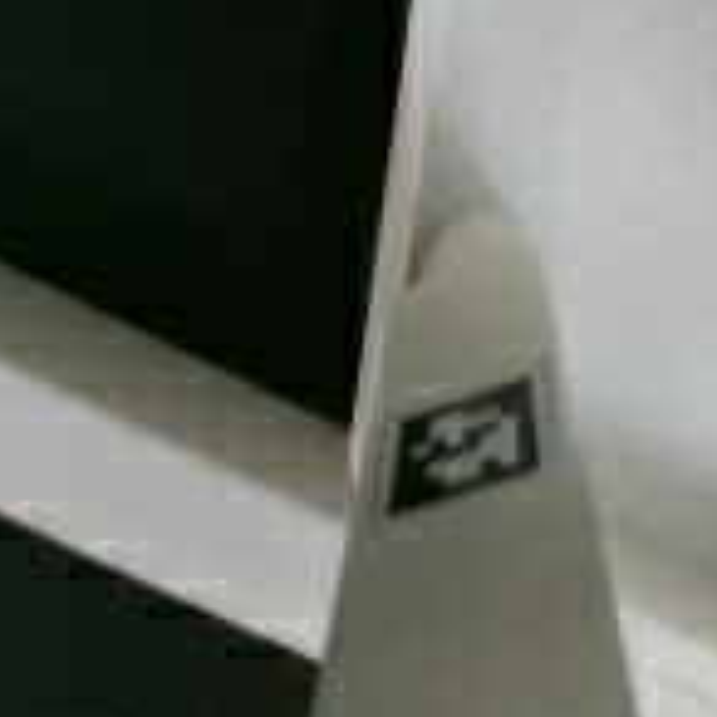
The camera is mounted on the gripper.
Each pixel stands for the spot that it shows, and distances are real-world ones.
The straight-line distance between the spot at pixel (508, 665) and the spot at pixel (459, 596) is 10 mm.
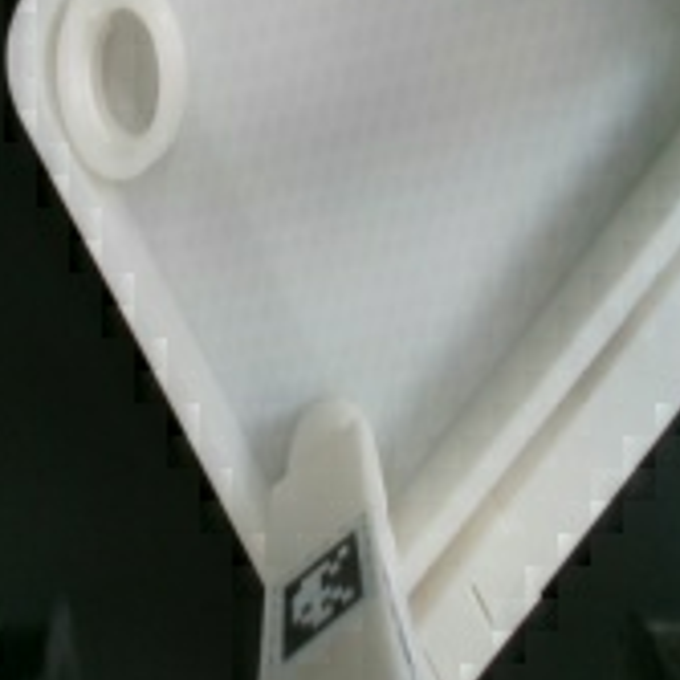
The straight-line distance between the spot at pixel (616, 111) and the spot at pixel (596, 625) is 104 mm.
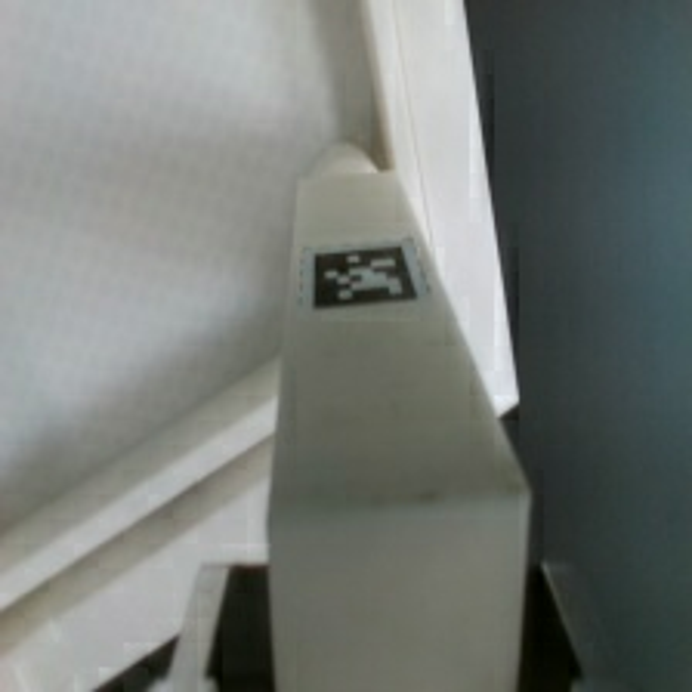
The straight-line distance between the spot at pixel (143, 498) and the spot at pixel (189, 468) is 17 mm.
